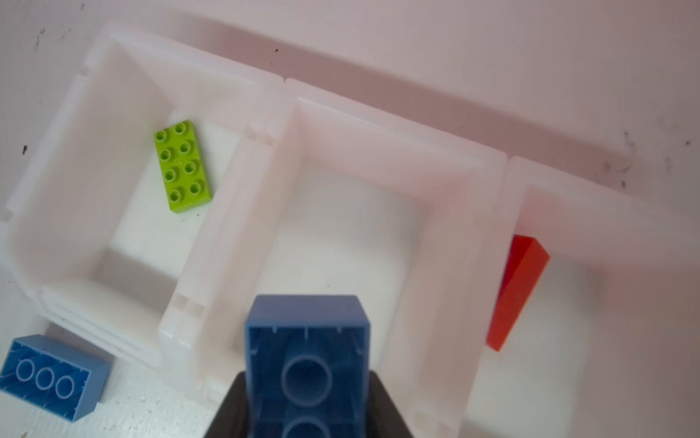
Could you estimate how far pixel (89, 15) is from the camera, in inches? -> 10.0 in
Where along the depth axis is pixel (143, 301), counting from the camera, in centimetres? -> 21.4 cm
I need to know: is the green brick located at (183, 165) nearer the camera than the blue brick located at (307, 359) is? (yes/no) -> No
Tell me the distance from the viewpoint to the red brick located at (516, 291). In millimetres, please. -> 201 mm
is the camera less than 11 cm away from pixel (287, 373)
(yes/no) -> Yes
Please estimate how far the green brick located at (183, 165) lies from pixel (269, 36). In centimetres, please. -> 13.0 cm
